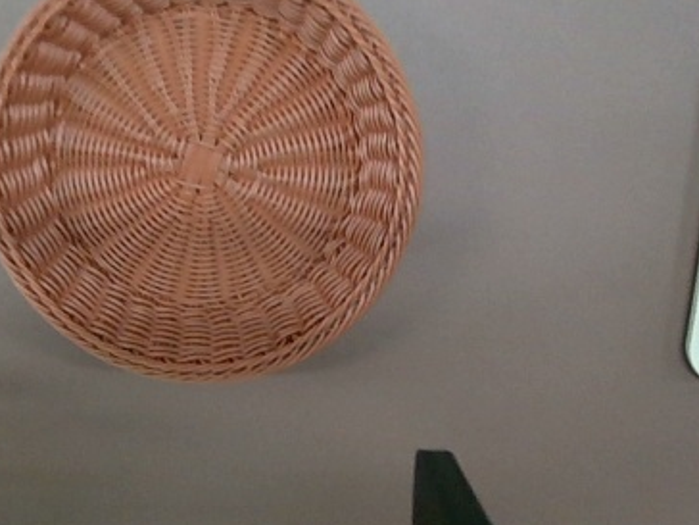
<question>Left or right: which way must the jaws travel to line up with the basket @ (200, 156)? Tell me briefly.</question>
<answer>From what I can see, left.</answer>
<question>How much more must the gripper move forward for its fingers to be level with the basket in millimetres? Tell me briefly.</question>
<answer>379 mm in the pointing direction.</answer>
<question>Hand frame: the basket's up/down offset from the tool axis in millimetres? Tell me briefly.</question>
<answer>Target offset 38 mm up.</answer>
